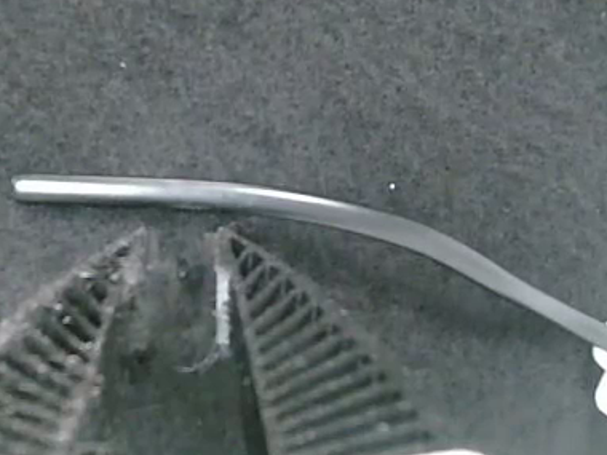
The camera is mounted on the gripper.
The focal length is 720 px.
Question: distance from camera to pixel (441, 130)?
Answer: around 15.5 cm

Question: Please report the distance between the lens and pixel (571, 430).
Answer: around 17.5 cm

Question: Judging from the image, how far is pixel (585, 396) from pixel (51, 179)?
Answer: around 12.7 cm

